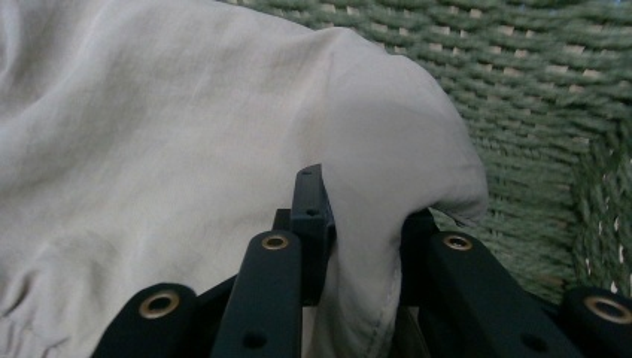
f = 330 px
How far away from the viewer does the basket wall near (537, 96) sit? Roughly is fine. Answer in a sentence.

In this image, the depth of the basket wall near (537, 96) is roughly 14 cm.

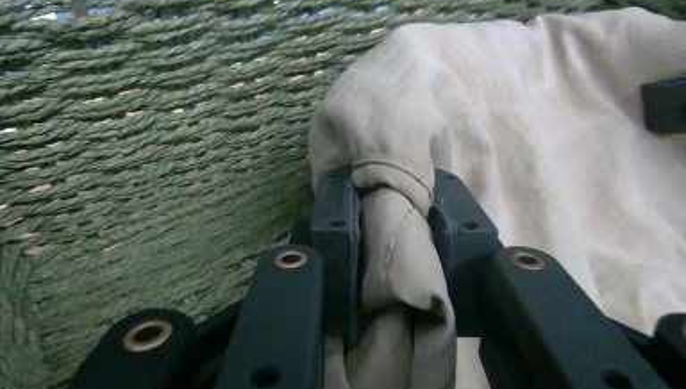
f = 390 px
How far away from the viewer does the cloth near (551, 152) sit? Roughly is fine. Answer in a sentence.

In this image, the depth of the cloth near (551, 152) is roughly 17 cm.

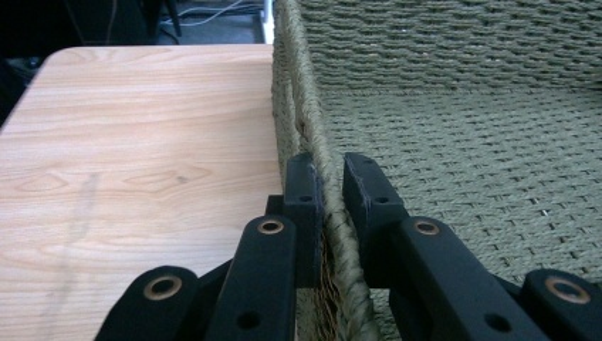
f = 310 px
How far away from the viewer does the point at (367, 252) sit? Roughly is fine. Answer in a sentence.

In this image, the depth of the point at (367, 252) is roughly 8 cm.

